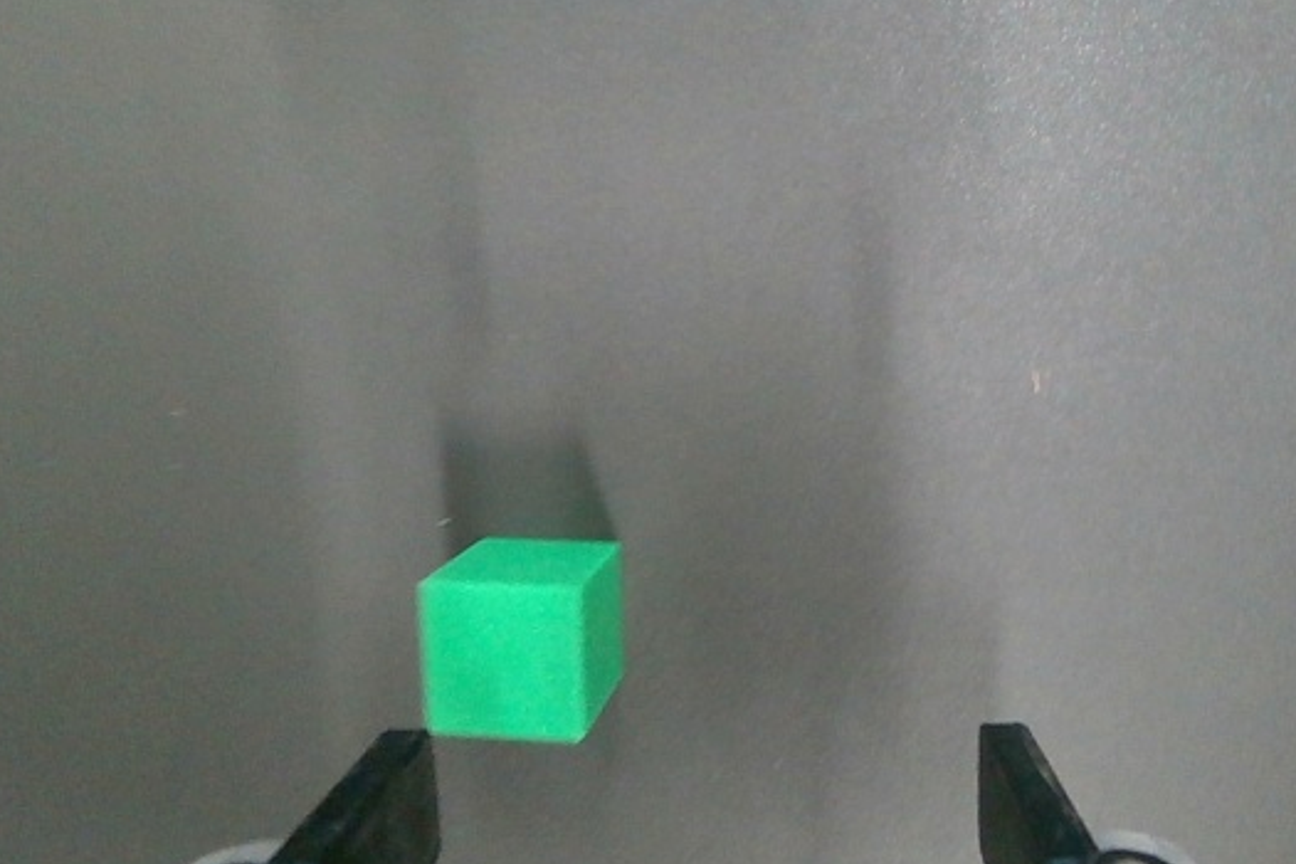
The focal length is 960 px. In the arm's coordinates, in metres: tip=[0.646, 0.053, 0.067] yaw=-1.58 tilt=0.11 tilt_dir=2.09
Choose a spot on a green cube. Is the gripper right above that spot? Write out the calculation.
Green cube: pixel (519, 615)
Where the gripper would land: (755, 641)
Error right in the picture ≈ -0.044 m
Error up in the picture ≈ 0.020 m
Picture right, in the arm's axes = (cos(yaw), sin(yaw)) = (cos(-1.58), sin(-1.58)) = (-0.009, -1.000)
Picture up, in the arm's axes = (-sin(yaw), cos(yaw)) = (1.000, -0.009)
Move = error right × picture right + error up × picture up = -0.044 × (-0.009, -1.000) + 0.020 × (1.000, -0.009) = (0.020, 0.044) m
New position = tip + move = (0.646, 0.053) + (0.020, 0.044) = (0.666, 0.097) m
Length of the move = √(0.020² + 0.044²) = 0.048 m
Lined up (within 0.02 m)? 0.048 ≥ 0.02, so no
